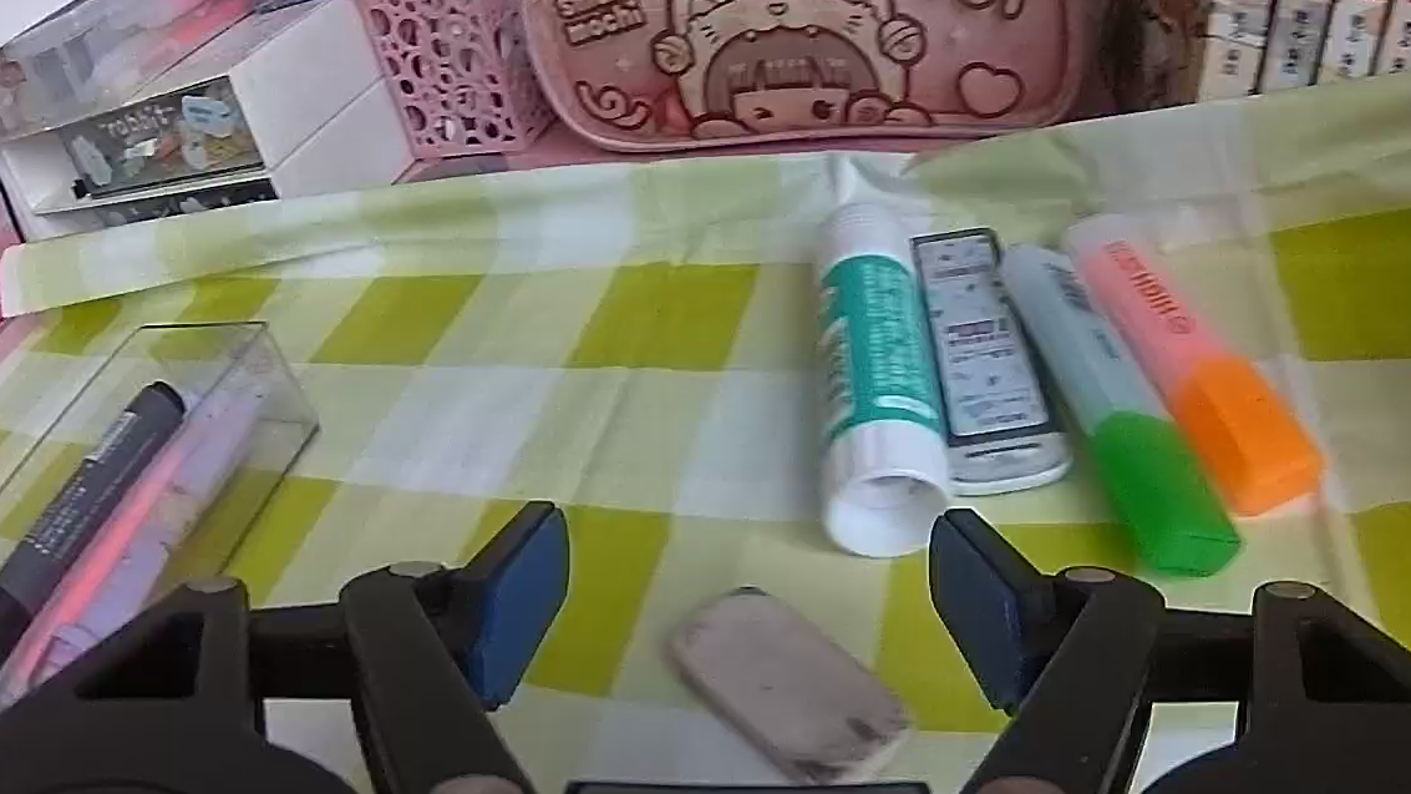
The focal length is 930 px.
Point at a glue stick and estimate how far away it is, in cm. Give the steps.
Location: (881, 392)
Endpoints: (824, 381), (936, 379)
Apparent size = √((936 − 824)² + (381 − 379)²) = 112 px
Real size ≈ 2.7 cm
Distance from the camera = focal length × real size / apparent size = 930 × 2.7 / 112 = 22.4 cm
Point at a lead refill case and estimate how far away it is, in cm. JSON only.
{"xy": [189, 504], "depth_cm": 25.4}
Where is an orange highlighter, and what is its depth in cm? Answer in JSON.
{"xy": [1241, 431], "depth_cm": 19.4}
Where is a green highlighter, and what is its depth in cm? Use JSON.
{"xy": [1151, 476], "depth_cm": 18.9}
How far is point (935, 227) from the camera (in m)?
0.308
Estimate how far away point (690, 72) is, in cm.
36.3
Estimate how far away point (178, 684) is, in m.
0.065
